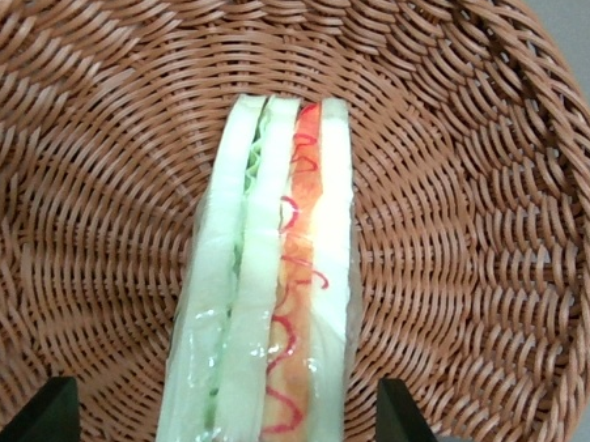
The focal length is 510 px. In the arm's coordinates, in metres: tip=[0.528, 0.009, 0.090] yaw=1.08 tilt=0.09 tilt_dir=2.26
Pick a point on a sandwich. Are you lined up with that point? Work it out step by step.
Sandwich: pixel (262, 307)
Where the gripper would land: (231, 386)
Offset right in the image ≈ 0.010 m
Offset up in the image ≈ 0.028 m
Image right, in the arm's axes = (cos(yaw), sin(yaw)) = (cos(1.08), sin(1.08)) = (0.471, 0.882)
Image up, in the arm's axes = (-sin(yaw), cos(yaw)) = (-0.882, 0.471)
Move = offset right · image right + offset up · image up = 0.010 · (0.471, 0.882) + 0.028 · (-0.882, 0.471) = (-0.020, 0.022) m
Goal = tip + move = (0.528, 0.009) + (-0.020, 0.022) = (0.508, 0.031) m
Distance to move = √((-0.020)² + 0.022²) = 0.030 m
Lined up (within 0.02 m)? 0.030 ≥ 0.02, so no
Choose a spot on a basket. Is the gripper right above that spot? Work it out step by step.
Basket: pixel (17, 219)
Where the gripper would land: (231, 386)
Offset right in the image ≈ -0.101 m
Offset up in the image ≈ 0.051 m
Image right, in the arm's axes = (cos(yaw), sin(yaw)) = (cos(1.08), sin(1.08)) = (0.471, 0.882)
Image up, in the arm's axes = (-sin(yaw), cos(yaw)) = (-0.882, 0.471)
Move = offset right · image right + offset up · image up = -0.101 · (0.471, 0.882) + 0.051 · (-0.882, 0.471) = (-0.093, -0.065) m
Goal = tip + move = (0.528, 0.009) + (-0.093, -0.065) = (0.435, -0.056) m
Distance to move = √((-0.093)² + (-0.065)²) = 0.113 m
Lined up (within 0.02 m)? 0.113 ≥ 0.02, so no
